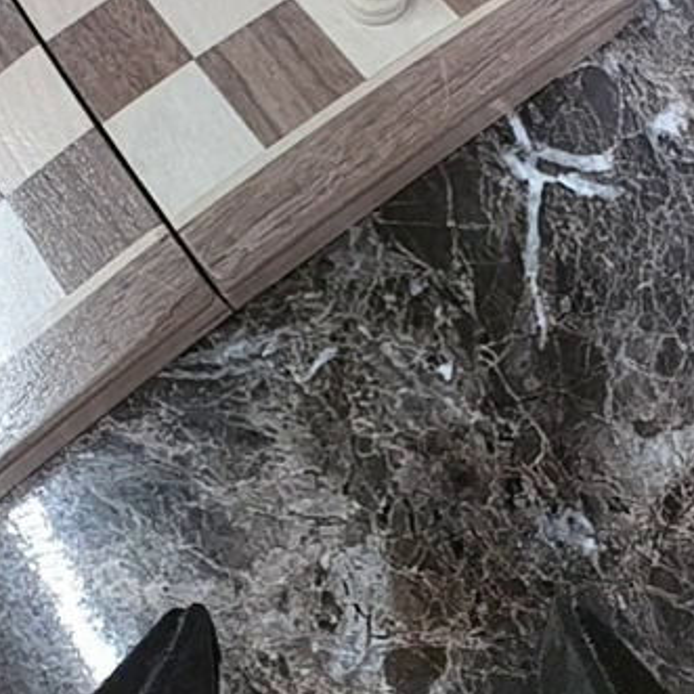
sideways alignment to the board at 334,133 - 1.1 centimeters left
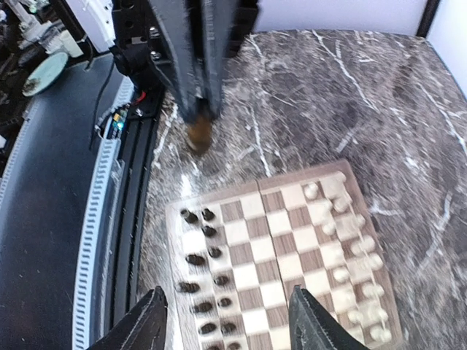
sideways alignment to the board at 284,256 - 7.4 centimeters right
